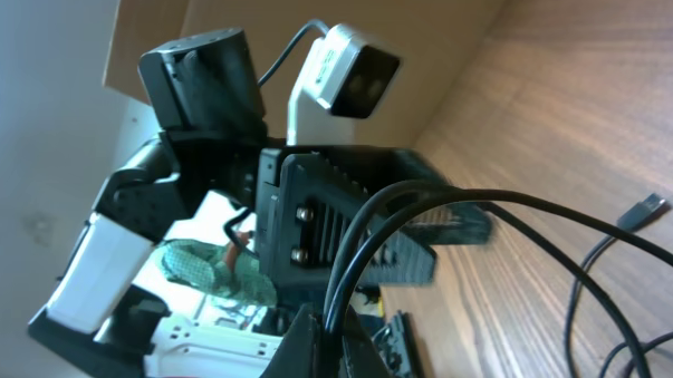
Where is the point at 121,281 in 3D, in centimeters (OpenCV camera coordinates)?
(-19.5, 8.4, 32.2)

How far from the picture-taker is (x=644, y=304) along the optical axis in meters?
0.301

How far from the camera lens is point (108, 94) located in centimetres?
212.8

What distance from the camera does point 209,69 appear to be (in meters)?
0.221

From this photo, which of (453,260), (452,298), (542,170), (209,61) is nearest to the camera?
(209,61)

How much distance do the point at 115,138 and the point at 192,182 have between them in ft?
7.808

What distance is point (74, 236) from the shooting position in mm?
2526

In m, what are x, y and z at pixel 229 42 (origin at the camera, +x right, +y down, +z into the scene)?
(-0.066, -0.090, 0.221)

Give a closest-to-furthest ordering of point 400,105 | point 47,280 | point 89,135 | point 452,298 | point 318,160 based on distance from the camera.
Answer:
point 318,160 < point 452,298 < point 400,105 < point 89,135 < point 47,280

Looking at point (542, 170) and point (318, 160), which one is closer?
point (318, 160)

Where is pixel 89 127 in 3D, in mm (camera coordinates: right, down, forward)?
(-1536, -382, 2207)

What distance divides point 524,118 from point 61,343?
642 millimetres

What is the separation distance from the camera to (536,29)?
61.3 cm

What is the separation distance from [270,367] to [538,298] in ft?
1.356

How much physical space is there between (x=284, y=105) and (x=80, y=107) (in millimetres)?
1944

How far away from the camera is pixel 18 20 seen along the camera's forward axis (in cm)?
190.5

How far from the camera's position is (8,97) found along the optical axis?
2.079m

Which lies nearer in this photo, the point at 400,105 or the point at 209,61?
the point at 209,61

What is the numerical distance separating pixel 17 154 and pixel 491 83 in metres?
2.794

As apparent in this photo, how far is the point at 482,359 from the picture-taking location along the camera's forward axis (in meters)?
0.429

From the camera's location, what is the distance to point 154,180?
258mm

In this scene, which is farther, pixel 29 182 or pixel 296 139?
pixel 29 182

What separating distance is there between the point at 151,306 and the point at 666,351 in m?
0.500
